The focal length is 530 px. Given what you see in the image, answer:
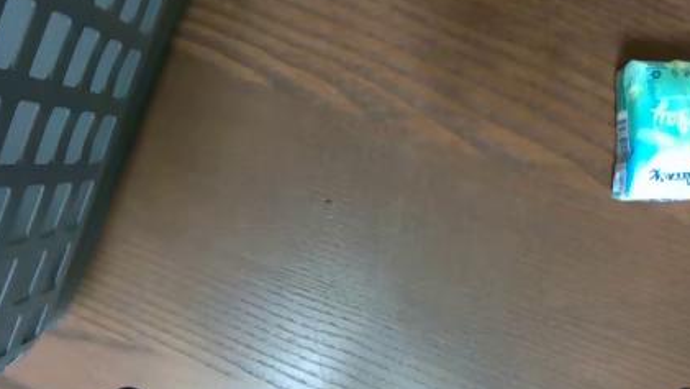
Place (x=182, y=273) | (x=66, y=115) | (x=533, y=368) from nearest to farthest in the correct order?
(x=66, y=115)
(x=533, y=368)
(x=182, y=273)

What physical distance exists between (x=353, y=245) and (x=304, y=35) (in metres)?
0.129

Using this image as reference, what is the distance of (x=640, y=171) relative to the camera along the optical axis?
0.274 m

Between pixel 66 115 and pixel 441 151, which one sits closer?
pixel 66 115

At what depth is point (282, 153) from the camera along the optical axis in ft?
1.092

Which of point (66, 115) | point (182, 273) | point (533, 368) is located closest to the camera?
point (66, 115)

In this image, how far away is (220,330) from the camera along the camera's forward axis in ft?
1.118

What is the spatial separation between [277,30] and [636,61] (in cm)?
20.6

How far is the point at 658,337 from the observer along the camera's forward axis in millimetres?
301

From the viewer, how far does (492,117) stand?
0.314 metres

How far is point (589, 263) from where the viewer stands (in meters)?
0.307

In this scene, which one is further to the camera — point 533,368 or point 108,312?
point 108,312

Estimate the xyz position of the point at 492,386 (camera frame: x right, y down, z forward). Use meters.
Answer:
(0.092, 0.119, 0.316)

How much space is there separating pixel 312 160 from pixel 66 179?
0.423 feet

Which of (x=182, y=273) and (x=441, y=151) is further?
(x=182, y=273)

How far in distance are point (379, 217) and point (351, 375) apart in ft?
0.330

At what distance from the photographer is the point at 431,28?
31.8cm

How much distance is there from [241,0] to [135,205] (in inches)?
5.57

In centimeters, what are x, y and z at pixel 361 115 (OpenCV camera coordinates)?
(1.1, -4.7, 32.5)

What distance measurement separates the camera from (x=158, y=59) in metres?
0.332

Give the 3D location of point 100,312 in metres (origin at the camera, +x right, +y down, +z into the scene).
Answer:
(-0.154, 0.076, 0.352)

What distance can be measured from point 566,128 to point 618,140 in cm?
3.0

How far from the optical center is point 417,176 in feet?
1.053
